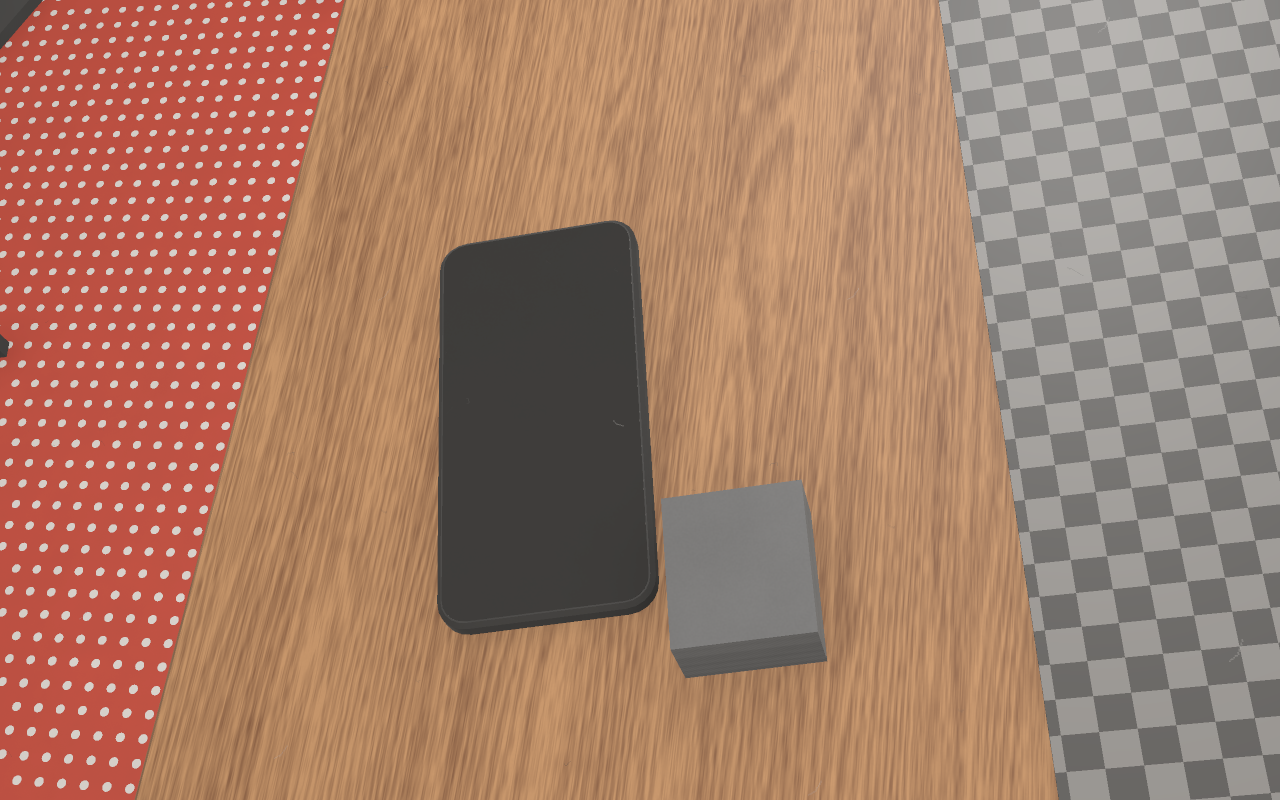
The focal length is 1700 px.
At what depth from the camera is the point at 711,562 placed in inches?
20.01

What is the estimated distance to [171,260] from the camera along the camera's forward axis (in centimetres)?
145.1

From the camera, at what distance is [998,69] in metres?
0.601

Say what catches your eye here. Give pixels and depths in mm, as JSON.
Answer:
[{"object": "phone", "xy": [544, 432], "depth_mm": 561}]

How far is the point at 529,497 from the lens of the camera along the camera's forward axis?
55.1cm

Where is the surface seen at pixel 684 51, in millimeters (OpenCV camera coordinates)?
(17, -131, 638)

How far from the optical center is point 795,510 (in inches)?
20.11

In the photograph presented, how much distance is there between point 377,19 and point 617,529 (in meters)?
0.257

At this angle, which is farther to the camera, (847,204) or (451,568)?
(847,204)

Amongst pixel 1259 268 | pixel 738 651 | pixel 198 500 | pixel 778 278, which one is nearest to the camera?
pixel 738 651

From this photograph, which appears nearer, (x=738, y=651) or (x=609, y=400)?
(x=738, y=651)

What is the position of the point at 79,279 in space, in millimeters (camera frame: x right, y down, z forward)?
(-482, -104, 1462)

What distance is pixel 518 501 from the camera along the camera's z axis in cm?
55.1

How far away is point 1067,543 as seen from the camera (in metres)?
0.512

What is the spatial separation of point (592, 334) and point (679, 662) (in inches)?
4.92

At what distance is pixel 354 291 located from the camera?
2.020 feet

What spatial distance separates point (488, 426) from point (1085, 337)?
197 mm

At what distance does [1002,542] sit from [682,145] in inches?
7.59
